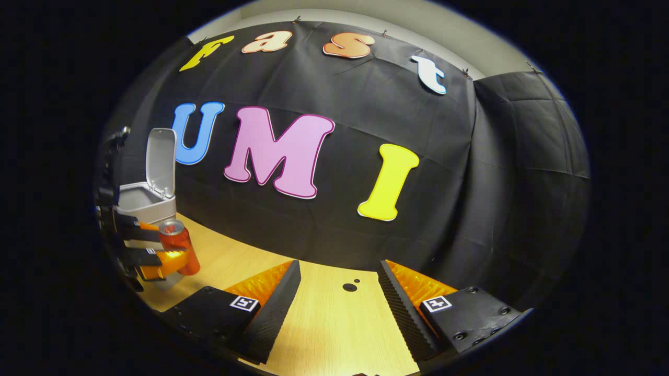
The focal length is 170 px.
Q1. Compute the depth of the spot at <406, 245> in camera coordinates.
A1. Roughly 68.8 centimetres from the viewpoint.

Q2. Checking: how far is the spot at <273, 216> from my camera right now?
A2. Depth: 59.7 centimetres.

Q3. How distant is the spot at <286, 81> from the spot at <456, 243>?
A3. They're about 107.5 centimetres apart.

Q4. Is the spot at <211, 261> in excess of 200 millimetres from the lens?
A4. Yes

